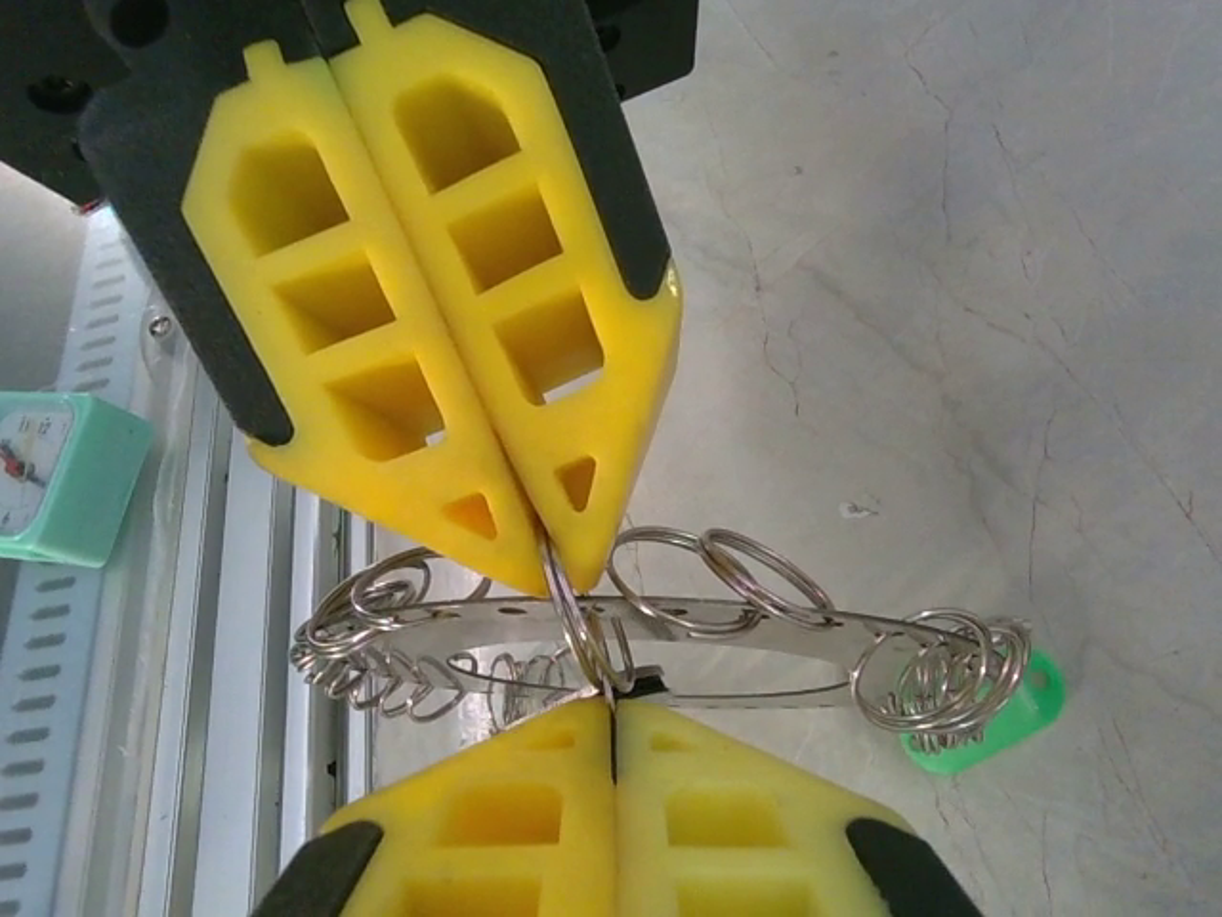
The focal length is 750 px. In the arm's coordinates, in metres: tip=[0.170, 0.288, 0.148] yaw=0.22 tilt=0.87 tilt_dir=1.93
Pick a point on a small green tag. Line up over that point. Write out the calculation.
Small green tag: pixel (1037, 702)
Spot straight below the gripper: (689, 762)
Offset right in the image ≈ 0.094 m
Offset up in the image ≈ 0.013 m
Image right, in the arm's axes = (cos(yaw), sin(yaw)) = (cos(0.22), sin(0.22)) = (0.976, 0.218)
Image up, in the arm's axes = (-sin(yaw), cos(yaw)) = (-0.218, 0.976)
Move = offset right × image right + offset up × image up = 0.094 × (0.976, 0.218) + 0.013 × (-0.218, 0.976) = (0.089, 0.033) m
Target = tip + move = (0.170, 0.288) + (0.089, 0.033) = (0.259, 0.321) m
Distance to move = √(0.089² + 0.033²) = 0.095 m
Lined up before moving (within 0.02 m)? 0.095 ≥ 0.02, so no
